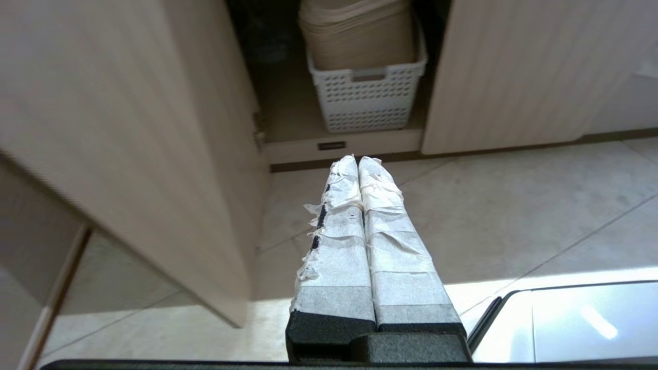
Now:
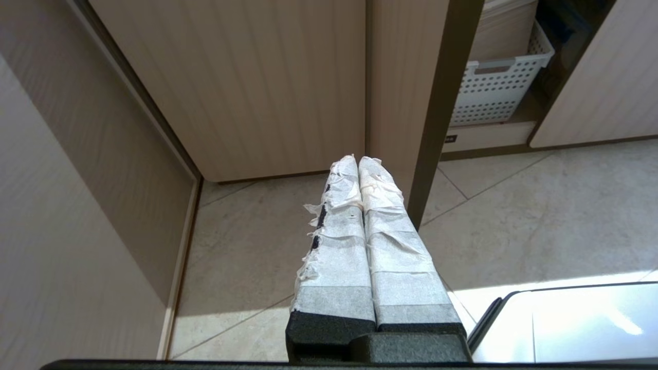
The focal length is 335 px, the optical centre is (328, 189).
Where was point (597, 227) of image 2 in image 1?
[476, 235]
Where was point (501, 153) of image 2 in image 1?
[400, 159]
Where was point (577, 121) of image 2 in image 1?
[461, 129]
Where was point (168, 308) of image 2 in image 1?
[46, 307]
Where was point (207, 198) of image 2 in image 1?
hidden
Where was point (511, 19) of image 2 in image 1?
[379, 28]
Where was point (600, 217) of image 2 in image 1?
[482, 225]
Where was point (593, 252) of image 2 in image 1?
[467, 259]
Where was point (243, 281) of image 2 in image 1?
[127, 282]
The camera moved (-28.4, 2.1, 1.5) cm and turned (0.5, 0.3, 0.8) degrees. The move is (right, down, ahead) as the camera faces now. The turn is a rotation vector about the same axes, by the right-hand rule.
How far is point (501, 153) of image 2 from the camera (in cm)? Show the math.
In image 1: (400, 159)
Lens distortion: small
Corrected for the turn = (400, 159) rotated by (-0.5, -0.3, -0.8) degrees = (398, 161)
Disparity in x = 398 - 501 = -103 px
Pixels from centre = 398 - 328 = 70 px
Depth = (focal length × move right - pixels from centre × move ahead) / disparity = (335 × (-28.4) - 70 × 1.5) / (-103) = (-9514 - 105) / (-103) = -9619 / (-103) = 93.4 cm
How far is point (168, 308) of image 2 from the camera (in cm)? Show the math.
In image 1: (46, 307)
Lens distortion: small
Corrected for the turn = (46, 307) rotated by (-0.5, -0.3, -0.8) degrees = (44, 315)
Disparity in x = 44 - 168 = -124 px
Pixels from centre = 44 - 328 = -284 px
Depth = (focal length × move right - pixels from centre × move ahead) / disparity = (335 × (-28.4) - (-284) × 1.5) / (-124) = (-9514 - (-426)) / (-124) = -9088 / (-124) = 73.3 cm
